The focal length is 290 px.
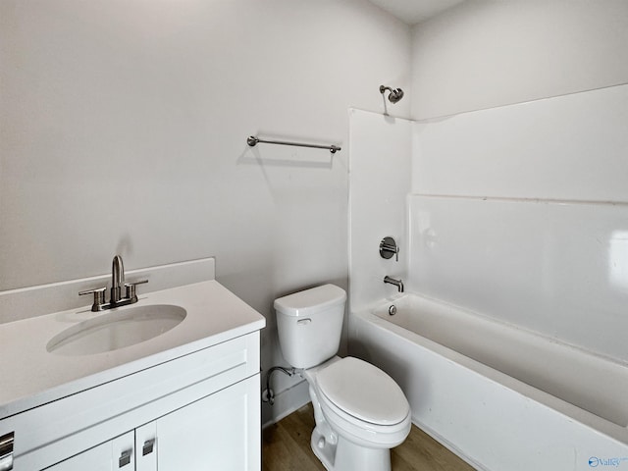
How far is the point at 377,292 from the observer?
85.7 inches

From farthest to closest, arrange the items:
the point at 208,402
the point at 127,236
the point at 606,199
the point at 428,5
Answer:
the point at 428,5 > the point at 606,199 > the point at 127,236 > the point at 208,402

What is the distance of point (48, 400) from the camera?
0.67m

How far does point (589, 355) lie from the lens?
5.10ft

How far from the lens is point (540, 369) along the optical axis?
166cm

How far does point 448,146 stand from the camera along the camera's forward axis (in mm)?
2121

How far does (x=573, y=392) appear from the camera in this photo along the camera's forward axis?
1520 millimetres

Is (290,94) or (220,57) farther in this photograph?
(290,94)

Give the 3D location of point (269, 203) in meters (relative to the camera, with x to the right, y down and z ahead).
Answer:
(-0.25, -0.18, 1.60)

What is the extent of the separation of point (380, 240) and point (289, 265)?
0.80m

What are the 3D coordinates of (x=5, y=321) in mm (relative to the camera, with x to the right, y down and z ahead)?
(-1048, 291, 984)

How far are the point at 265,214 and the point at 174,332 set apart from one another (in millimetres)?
805

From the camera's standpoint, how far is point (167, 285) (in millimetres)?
1299

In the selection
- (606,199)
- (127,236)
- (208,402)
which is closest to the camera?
(208,402)

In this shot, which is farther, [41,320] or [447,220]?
[447,220]

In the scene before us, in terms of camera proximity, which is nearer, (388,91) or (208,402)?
(208,402)

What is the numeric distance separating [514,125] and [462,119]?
0.34 metres

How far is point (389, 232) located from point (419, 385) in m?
1.06

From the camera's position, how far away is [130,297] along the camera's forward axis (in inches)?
45.1

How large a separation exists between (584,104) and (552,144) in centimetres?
22

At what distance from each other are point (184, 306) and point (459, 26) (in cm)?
245

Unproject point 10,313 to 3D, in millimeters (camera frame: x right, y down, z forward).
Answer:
(-1039, 267, 992)

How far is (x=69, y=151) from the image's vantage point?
1073mm
